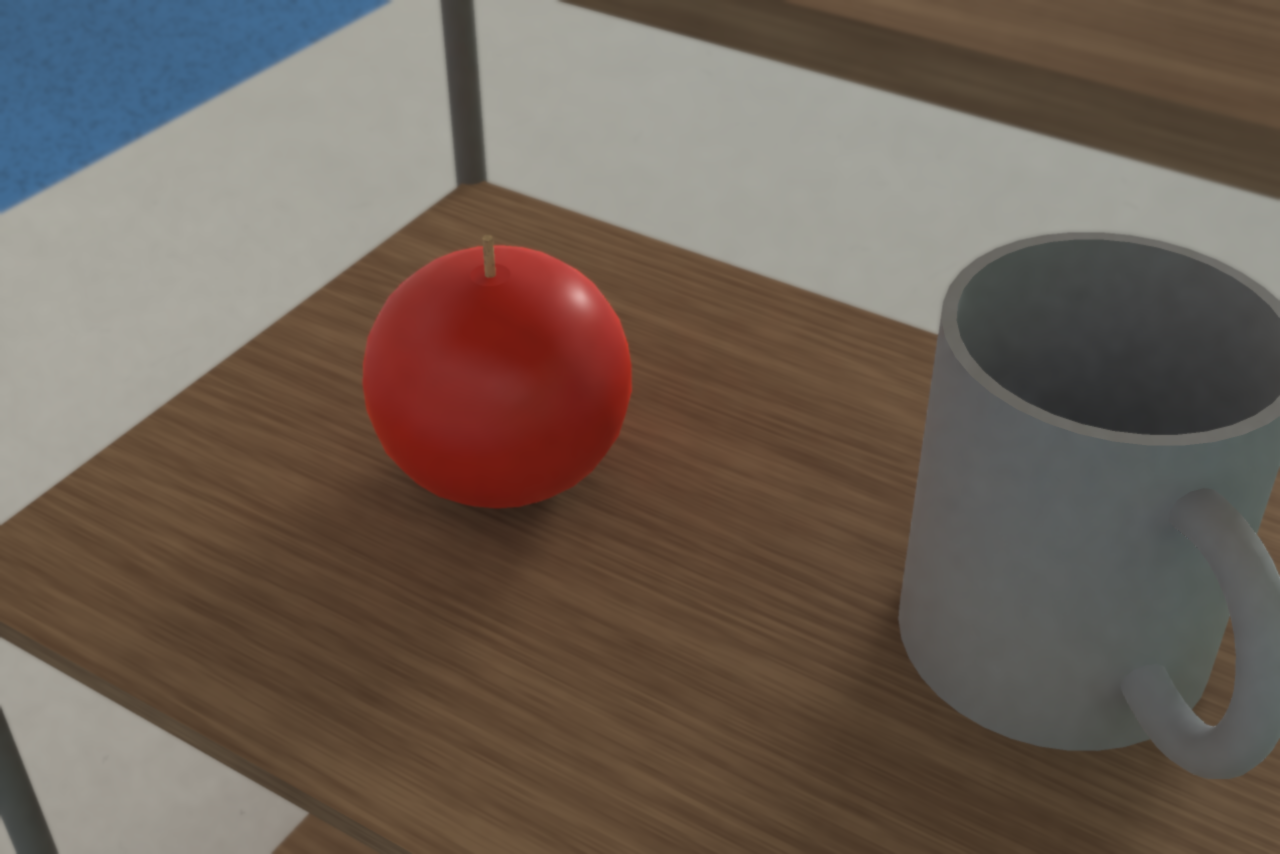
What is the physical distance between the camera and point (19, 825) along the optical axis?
1.435ft

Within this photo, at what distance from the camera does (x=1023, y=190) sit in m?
0.910

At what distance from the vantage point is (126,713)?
0.619 meters

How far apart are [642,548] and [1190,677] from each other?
12.9cm

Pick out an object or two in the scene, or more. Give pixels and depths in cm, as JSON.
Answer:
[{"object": "mug", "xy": [1095, 522], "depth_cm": 30.2}]

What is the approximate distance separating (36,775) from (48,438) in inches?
7.89

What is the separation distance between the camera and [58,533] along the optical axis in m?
0.396

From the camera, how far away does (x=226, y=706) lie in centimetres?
35.3

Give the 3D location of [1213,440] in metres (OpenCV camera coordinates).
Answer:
(0.103, 0.002, 0.289)

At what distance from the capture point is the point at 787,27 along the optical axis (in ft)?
0.549

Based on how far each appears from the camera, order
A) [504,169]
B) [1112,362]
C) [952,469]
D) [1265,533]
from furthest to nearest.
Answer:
[504,169] → [1265,533] → [1112,362] → [952,469]

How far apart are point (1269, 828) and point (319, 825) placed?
1.142 ft

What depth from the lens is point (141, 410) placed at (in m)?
0.762

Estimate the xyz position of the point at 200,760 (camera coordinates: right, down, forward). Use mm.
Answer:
(-164, 125, 602)

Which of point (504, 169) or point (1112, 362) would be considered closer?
point (1112, 362)

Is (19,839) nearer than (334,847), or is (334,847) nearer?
(19,839)

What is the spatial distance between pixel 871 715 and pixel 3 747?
0.228m

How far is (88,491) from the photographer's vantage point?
40.8cm
